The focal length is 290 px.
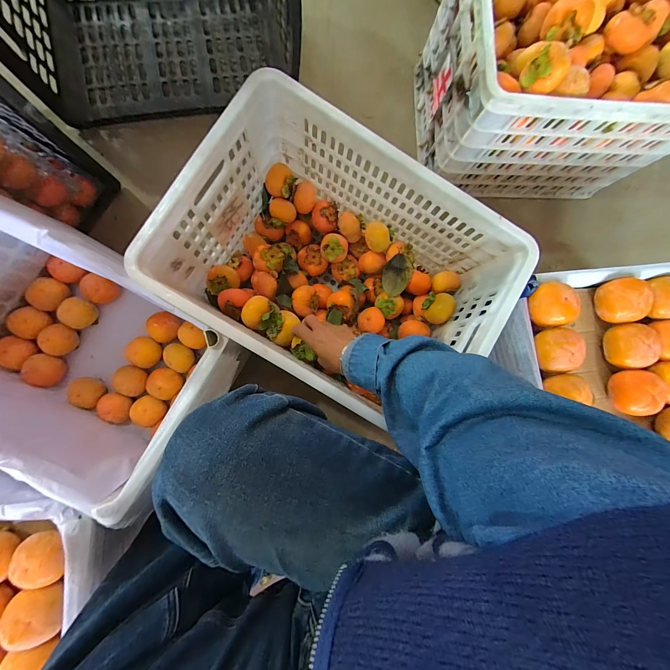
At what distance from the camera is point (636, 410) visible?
1.413 feet

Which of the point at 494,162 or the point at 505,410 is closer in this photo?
the point at 505,410

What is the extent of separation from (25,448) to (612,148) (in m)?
1.079

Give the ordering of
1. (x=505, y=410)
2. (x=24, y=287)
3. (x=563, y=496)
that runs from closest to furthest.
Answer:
1. (x=563, y=496)
2. (x=505, y=410)
3. (x=24, y=287)

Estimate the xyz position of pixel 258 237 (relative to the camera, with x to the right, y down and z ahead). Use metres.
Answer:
(-0.156, -0.198, 0.590)

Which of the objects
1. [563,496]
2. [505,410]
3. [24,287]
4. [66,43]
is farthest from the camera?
[66,43]

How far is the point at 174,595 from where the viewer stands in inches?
12.74

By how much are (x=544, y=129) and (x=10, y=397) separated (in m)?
0.987

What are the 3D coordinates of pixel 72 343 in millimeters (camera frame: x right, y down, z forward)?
(-496, 16, 548)

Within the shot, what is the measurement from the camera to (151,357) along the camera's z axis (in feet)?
1.784

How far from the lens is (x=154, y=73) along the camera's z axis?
628 millimetres

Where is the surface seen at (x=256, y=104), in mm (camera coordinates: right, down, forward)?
(-111, -326, 410)

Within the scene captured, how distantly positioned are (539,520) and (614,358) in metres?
0.439

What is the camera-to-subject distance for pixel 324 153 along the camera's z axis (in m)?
0.477

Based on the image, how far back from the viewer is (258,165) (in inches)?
20.10

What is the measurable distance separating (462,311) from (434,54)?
21.07 inches

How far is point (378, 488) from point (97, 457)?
420 mm

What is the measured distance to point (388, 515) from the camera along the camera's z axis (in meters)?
0.297

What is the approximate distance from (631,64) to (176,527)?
35.98 inches

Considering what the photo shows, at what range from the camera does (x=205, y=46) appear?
25.22 inches

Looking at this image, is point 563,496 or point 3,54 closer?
point 563,496

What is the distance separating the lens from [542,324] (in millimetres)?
422

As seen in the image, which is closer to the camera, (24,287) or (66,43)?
(24,287)
